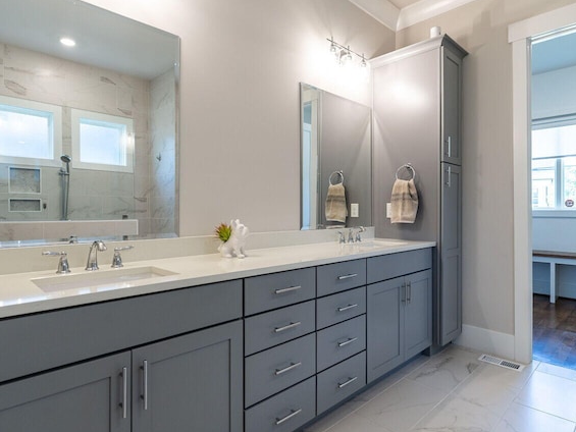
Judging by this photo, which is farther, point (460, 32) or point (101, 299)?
point (460, 32)

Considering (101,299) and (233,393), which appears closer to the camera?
(101,299)

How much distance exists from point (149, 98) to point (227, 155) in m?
0.48

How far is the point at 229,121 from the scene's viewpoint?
77.4 inches

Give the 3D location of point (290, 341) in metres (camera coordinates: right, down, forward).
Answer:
(0.01, 0.53, 1.55)

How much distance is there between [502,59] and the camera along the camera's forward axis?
2570 mm

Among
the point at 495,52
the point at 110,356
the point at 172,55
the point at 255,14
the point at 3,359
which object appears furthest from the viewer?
the point at 495,52

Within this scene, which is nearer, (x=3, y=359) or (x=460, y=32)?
(x=3, y=359)

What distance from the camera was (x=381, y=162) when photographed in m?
2.85

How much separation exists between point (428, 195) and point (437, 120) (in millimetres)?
525

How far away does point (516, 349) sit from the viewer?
100 inches

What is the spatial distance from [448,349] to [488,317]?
38 centimetres

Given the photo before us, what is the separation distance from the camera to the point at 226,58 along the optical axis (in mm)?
1940

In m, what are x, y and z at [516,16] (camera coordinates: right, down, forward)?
(1.60, -1.40, 2.50)

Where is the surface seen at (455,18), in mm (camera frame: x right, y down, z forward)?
(1317, -1556, 2808)

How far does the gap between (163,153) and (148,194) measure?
21 cm

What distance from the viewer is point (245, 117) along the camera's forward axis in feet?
6.68

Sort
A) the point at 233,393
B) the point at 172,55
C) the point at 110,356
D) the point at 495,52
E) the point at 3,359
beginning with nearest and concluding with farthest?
1. the point at 3,359
2. the point at 110,356
3. the point at 233,393
4. the point at 172,55
5. the point at 495,52

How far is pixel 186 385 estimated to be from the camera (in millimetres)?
1209

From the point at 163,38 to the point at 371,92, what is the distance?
1.78 meters

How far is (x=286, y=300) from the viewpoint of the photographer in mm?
1535

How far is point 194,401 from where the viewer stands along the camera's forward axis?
123 cm

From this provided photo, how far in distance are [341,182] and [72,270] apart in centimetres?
181
